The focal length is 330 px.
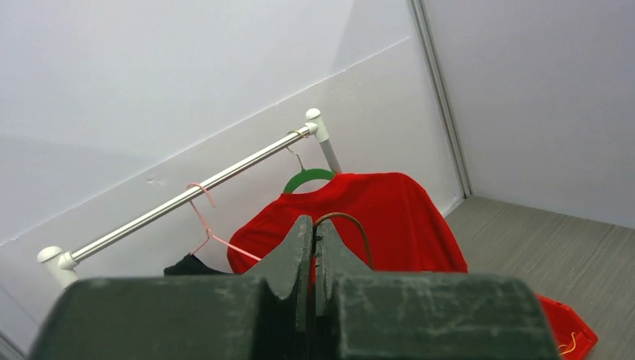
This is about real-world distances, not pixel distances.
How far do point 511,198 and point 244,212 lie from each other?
0.82 m

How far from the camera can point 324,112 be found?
86.8 centimetres

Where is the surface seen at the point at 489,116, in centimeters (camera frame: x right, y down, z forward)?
(50.1, -18.4, 96.2)

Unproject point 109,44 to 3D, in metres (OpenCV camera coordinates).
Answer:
(-0.394, -0.257, 0.625)

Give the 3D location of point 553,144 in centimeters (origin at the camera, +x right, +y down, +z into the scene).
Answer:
(61.3, -9.3, 85.4)

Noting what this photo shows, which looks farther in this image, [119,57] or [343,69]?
[343,69]

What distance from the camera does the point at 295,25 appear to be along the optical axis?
2.618 feet

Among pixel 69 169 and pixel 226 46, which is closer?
pixel 69 169

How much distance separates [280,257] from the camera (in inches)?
3.76

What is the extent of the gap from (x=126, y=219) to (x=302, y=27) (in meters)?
0.59

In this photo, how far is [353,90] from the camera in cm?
90.3

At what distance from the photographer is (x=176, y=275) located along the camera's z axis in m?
0.64

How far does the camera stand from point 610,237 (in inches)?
30.76

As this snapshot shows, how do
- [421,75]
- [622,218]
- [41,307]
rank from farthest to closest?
[421,75], [622,218], [41,307]

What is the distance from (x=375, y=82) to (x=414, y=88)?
148 mm

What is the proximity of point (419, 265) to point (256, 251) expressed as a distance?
353 mm

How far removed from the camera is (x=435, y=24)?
0.95 m

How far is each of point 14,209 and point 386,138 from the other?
2.828 ft

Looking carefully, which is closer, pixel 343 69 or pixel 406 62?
pixel 343 69

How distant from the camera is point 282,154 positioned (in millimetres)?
810

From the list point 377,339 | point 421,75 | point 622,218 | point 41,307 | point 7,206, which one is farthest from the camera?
point 421,75

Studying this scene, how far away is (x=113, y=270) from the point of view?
2.236 ft

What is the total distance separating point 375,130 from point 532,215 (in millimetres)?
515
